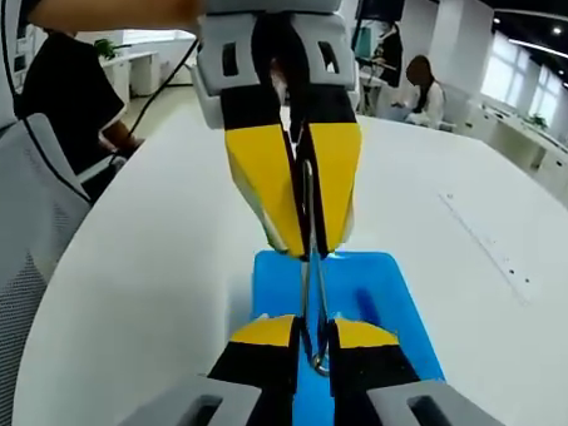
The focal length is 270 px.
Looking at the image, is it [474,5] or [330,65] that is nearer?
[330,65]

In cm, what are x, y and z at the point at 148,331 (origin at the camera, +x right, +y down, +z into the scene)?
(-12.1, 10.3, 19.4)

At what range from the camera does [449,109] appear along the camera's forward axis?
209.7cm

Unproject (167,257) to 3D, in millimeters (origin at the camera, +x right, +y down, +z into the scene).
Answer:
(-127, 49, 266)

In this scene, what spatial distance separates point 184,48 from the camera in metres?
3.480

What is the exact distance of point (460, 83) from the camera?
307.9 cm

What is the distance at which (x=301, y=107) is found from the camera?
0.102 m

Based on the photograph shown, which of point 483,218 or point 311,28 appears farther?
point 483,218

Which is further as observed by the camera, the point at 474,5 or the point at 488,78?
the point at 488,78

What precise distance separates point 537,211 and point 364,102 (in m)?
1.991

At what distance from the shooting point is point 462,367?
177 mm

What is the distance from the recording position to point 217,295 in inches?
9.37

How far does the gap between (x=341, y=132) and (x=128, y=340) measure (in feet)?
0.753

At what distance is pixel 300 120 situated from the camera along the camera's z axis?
105 millimetres

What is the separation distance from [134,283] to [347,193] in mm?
237

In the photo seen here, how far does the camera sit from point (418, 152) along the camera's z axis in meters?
0.609

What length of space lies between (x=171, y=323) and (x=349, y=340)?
179 millimetres

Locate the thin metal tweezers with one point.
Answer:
(311, 282)
